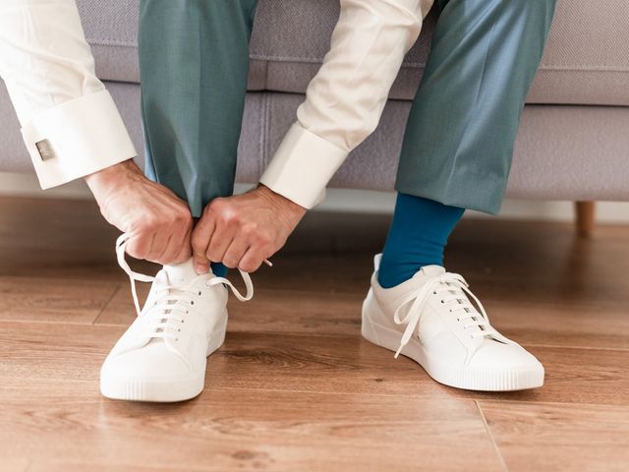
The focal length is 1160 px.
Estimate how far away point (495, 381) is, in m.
1.26
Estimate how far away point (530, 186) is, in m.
1.55
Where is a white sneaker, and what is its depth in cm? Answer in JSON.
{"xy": [446, 333], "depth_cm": 132.4}
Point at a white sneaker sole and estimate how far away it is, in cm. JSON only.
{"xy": [452, 371], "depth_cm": 128.4}
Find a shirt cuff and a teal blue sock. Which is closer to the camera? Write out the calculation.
Shirt cuff: pixel (77, 139), depth ≈ 125.2 cm
Teal blue sock: pixel (416, 238), depth ≈ 140.4 cm
Depths: 125.2 < 140.4
Closer to the camera: shirt cuff
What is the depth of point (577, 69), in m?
1.49
